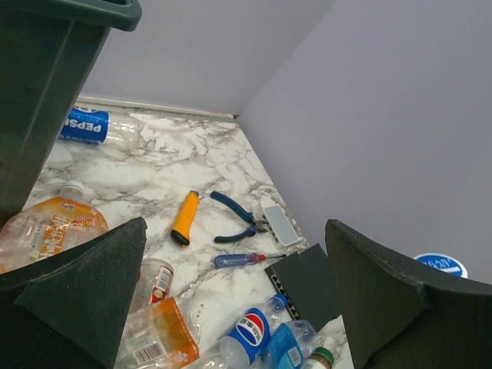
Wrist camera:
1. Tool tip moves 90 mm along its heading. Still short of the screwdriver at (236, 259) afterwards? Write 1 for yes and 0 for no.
1
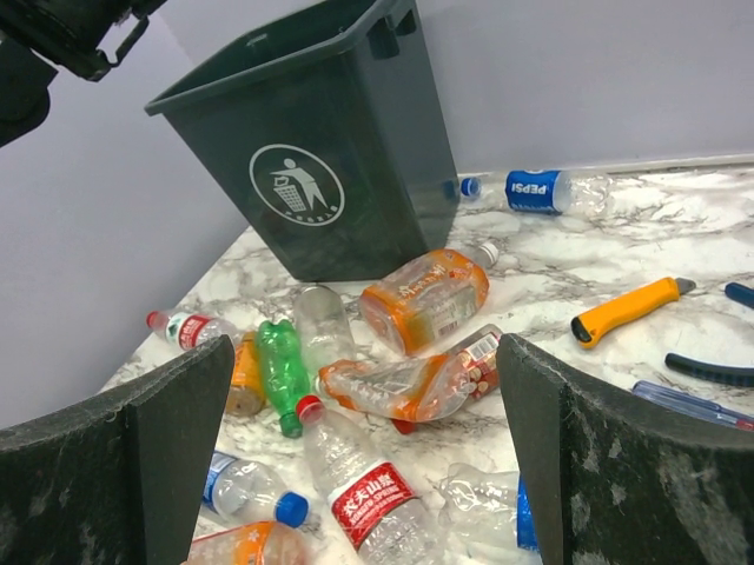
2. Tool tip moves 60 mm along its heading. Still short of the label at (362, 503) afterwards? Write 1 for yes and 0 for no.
0
